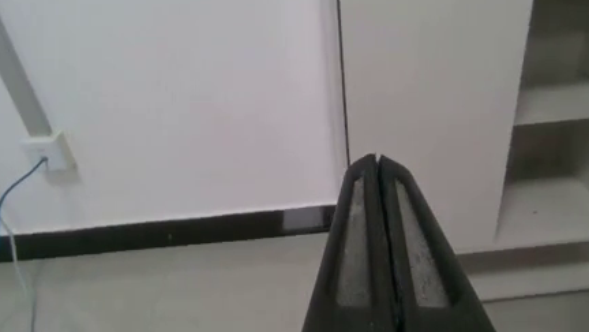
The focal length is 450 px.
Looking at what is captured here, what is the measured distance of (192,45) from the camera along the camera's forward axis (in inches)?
29.82

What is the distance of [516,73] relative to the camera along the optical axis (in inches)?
20.61

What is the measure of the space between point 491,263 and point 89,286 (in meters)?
0.759

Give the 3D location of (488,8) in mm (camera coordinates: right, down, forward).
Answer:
(218, -176, 487)

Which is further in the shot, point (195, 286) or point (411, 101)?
point (195, 286)

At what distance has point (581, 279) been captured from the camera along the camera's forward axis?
745 millimetres

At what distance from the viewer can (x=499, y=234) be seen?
2.264 ft

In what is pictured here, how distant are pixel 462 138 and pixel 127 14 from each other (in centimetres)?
54.7

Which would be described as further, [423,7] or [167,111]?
[167,111]

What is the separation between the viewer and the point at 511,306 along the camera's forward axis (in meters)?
0.737

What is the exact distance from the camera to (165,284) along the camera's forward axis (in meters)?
0.862

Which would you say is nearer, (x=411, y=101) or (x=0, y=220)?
(x=411, y=101)

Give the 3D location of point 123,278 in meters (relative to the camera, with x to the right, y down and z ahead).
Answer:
(-0.329, 0.217, 0.888)

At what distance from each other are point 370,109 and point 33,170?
0.633m

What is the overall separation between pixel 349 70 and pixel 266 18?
27.0 centimetres

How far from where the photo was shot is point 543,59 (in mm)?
746

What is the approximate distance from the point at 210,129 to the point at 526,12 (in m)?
0.542

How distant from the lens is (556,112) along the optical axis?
0.627 metres

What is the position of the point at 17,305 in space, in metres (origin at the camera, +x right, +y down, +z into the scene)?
(-0.512, 0.260, 0.865)

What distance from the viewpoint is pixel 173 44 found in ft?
2.484

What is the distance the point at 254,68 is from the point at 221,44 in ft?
0.211
